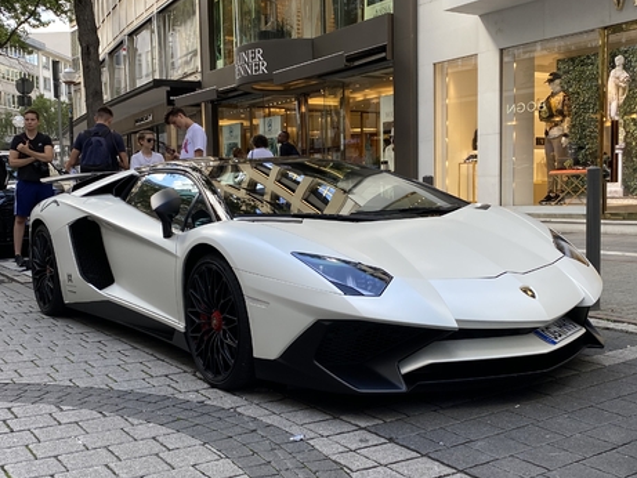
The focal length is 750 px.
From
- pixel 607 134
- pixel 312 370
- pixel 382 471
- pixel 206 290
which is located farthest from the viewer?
pixel 607 134

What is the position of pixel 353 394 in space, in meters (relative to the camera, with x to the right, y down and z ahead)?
(0.16, 0.70, 3.41)

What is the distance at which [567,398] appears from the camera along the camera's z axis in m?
3.75

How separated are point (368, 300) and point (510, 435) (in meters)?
0.85

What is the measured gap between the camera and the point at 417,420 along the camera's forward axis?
3.53 metres

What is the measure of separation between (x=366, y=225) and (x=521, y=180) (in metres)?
10.4

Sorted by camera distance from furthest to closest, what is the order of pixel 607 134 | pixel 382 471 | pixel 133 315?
pixel 607 134
pixel 133 315
pixel 382 471

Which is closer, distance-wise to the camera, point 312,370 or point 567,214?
point 312,370

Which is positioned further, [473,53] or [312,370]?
[473,53]

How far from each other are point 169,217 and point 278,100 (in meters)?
17.3

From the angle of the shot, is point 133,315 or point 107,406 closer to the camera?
point 107,406

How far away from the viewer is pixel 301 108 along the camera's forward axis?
20120 millimetres

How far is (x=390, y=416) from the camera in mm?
3591

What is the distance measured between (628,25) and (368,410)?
33.0 feet

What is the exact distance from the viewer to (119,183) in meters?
5.64

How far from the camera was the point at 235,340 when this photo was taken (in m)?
3.90

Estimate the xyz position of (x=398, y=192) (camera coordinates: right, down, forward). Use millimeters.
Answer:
(507, -293, 4761)

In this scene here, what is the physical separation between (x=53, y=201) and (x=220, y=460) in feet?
12.6

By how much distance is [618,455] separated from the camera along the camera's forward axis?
304 centimetres

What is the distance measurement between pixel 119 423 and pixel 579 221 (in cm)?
1052

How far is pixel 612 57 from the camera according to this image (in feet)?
39.2

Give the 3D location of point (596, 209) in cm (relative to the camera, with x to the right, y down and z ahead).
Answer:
(202, -22, 546)

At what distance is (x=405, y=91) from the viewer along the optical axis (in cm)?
1584
